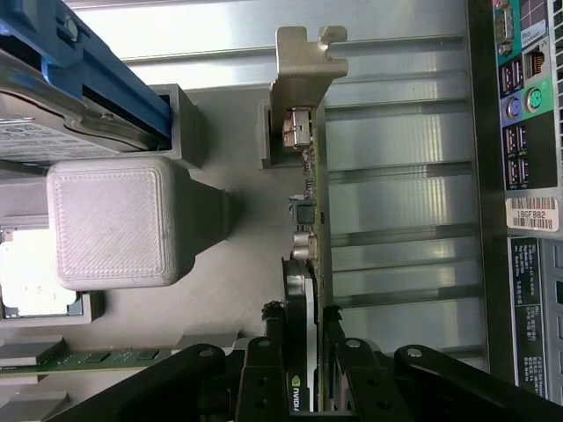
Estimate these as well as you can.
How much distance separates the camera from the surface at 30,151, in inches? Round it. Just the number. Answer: 6
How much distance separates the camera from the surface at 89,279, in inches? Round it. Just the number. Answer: 3
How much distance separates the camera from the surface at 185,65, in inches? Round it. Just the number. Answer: 8
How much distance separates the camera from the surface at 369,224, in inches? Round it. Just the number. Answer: 9
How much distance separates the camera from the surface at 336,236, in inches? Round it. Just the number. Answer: 9
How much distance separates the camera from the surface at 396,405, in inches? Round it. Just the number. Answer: 3
